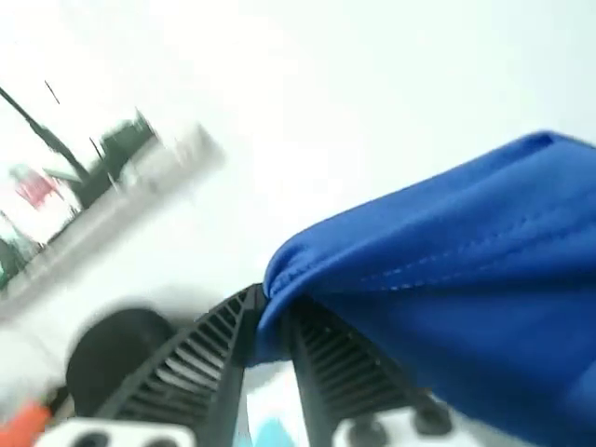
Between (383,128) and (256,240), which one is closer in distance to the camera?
(383,128)

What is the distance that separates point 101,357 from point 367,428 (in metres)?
0.741

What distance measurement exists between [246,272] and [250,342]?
575 mm

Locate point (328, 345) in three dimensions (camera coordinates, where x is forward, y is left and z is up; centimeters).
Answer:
(10.3, -0.8, -3.0)

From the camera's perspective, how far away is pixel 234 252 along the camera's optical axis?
679mm

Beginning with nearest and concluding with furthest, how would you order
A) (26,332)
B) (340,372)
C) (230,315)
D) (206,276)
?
(340,372)
(230,315)
(206,276)
(26,332)

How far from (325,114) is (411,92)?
0.104 meters

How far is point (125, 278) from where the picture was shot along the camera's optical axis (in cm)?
80.4

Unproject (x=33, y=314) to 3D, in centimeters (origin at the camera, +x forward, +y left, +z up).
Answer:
(94.1, 58.9, -20.1)

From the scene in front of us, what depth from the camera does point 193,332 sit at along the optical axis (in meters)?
0.105

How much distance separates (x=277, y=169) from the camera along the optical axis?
1.895 feet

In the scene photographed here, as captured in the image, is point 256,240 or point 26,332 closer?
point 256,240

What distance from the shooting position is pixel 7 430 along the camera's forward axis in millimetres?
912

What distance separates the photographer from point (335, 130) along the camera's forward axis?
520mm

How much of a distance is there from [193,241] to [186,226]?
28mm

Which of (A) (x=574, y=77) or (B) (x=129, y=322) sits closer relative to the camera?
(A) (x=574, y=77)

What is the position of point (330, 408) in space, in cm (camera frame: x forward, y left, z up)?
(8.3, -0.7, -3.6)

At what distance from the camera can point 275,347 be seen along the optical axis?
0.411 ft

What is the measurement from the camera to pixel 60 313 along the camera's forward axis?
3.003 feet

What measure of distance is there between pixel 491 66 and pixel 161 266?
1.969ft

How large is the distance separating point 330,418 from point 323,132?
1.554 ft

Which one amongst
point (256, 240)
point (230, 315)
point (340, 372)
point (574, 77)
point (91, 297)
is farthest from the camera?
point (91, 297)

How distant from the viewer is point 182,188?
664 mm
